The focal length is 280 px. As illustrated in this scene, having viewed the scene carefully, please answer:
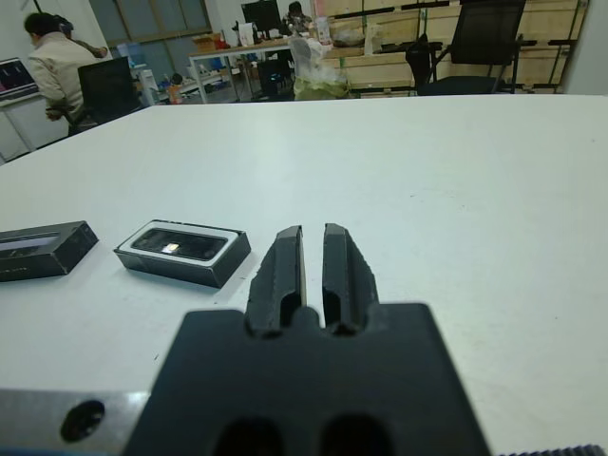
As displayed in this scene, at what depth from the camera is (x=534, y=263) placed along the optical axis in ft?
0.668

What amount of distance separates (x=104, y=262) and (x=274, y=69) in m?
4.134

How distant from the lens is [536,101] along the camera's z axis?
483mm

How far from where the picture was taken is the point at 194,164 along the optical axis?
0.440m

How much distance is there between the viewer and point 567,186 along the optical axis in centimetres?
27.4

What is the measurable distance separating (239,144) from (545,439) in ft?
1.660

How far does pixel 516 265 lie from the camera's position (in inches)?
8.06

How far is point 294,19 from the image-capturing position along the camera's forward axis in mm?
3273

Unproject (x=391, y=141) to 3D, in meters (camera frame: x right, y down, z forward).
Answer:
(0.117, -0.154, 0.424)

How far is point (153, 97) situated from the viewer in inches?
132.12

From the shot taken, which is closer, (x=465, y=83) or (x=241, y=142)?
(x=241, y=142)

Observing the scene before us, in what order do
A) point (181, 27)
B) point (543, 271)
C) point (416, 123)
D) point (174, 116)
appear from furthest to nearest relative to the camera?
point (181, 27) > point (174, 116) > point (416, 123) > point (543, 271)

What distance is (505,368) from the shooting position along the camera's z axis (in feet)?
0.490

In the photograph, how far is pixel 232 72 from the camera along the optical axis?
3875 mm

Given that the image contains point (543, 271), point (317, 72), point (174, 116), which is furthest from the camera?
point (317, 72)

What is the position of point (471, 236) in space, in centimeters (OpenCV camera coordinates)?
(13.2, -0.6, 23.5)

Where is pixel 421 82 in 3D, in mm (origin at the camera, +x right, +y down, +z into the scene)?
(811, -1221, 2125)

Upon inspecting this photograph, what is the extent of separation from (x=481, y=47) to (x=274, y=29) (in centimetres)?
265.7

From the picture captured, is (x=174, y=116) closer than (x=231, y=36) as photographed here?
Yes

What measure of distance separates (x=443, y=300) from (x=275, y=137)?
0.417 m

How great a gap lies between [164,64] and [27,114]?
1.977 m

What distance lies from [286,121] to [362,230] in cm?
40.5
